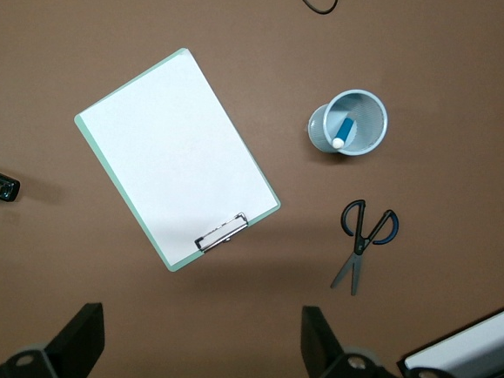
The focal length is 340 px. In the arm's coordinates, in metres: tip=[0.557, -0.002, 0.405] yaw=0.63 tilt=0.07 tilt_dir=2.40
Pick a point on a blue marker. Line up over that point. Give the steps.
Blue marker: pixel (339, 142)
Spot straight below the gripper: (222, 216)
Offset right in the picture: about 0.157 m
Offset up in the picture: about 0.111 m
Picture right, in the arm's axes = (cos(yaw), sin(yaw)) = (cos(0.63), sin(0.63)) = (0.808, 0.589)
Picture up, in the arm's axes = (-sin(yaw), cos(yaw)) = (-0.589, 0.808)
Move = offset right * picture right + offset up * picture up = 0.157 * (0.808, 0.589) + 0.111 * (-0.589, 0.808) = (0.061, 0.182) m
New position = tip + move = (0.557, -0.002) + (0.061, 0.182) = (0.618, 0.180) m
Length of the move = sqrt(0.061^2 + 0.182^2) = 0.192 m
Lined up before moving (within 0.02 m)? 0.192 >= 0.02, so no
